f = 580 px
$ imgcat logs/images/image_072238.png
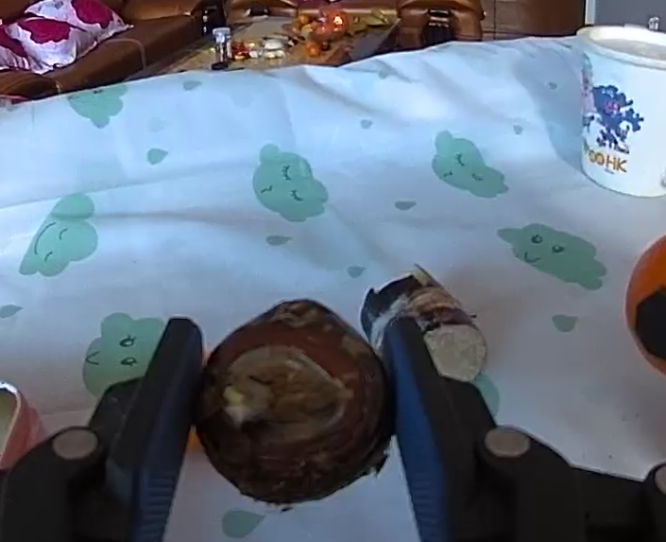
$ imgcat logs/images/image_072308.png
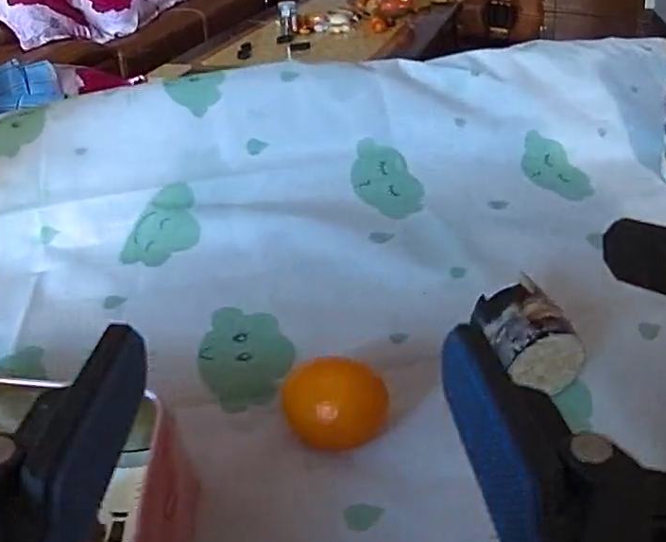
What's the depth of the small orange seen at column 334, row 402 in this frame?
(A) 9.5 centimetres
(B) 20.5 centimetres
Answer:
(B)
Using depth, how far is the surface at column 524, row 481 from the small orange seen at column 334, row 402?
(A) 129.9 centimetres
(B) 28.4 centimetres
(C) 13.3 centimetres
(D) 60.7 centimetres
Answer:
(C)
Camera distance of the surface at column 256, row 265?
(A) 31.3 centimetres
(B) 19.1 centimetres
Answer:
(A)
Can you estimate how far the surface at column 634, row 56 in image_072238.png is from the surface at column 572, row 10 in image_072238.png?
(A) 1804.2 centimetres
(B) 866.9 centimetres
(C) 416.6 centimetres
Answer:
(C)
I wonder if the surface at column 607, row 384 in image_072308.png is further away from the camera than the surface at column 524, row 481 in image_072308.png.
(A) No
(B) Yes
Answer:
(B)
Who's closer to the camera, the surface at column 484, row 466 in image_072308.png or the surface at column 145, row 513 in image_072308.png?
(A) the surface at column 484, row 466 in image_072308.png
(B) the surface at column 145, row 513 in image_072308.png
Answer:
(A)
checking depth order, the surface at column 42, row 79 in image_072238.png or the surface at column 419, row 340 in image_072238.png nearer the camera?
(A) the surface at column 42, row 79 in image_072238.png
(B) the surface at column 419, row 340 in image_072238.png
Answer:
(B)
